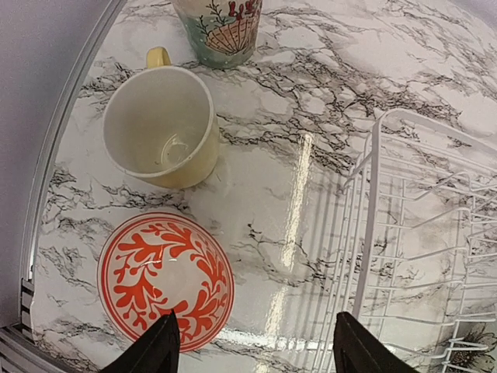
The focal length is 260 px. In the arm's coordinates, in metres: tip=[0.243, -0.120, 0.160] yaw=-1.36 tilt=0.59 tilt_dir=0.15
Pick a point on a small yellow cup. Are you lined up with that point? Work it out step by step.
Small yellow cup: pixel (159, 128)
Spot straight below the gripper: (250, 272)
Offset right in the picture ≈ -0.083 m
Offset up in the picture ≈ 0.133 m
Picture right, in the arm's axes = (cos(yaw), sin(yaw)) = (cos(-1.36), sin(-1.36)) = (0.209, -0.978)
Picture up, in the arm's axes = (-sin(yaw), cos(yaw)) = (0.978, 0.209)
Move = offset right × picture right + offset up × picture up = -0.083 × (0.209, -0.978) + 0.133 × (0.978, 0.209) = (0.113, 0.109) m
Goal = tip + move = (0.243, -0.120) + (0.113, 0.109) = (0.356, -0.011) m
Length of the move = √(0.113² + 0.109²) = 0.157 m
Lined up (within 0.02 m)? 0.157 ≥ 0.02, so no
